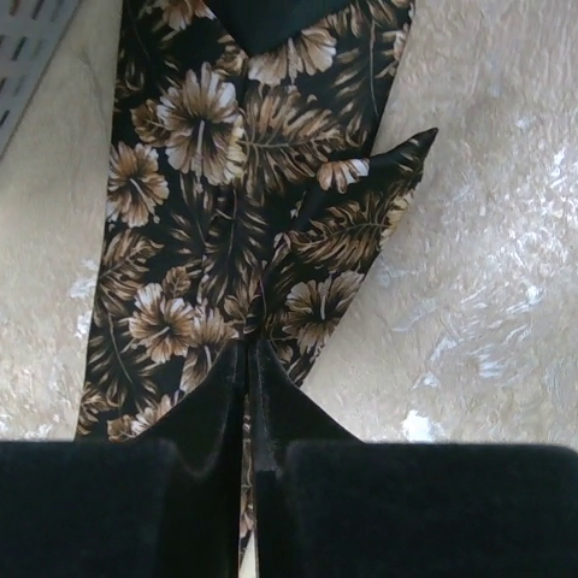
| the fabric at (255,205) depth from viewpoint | 15.0 cm |
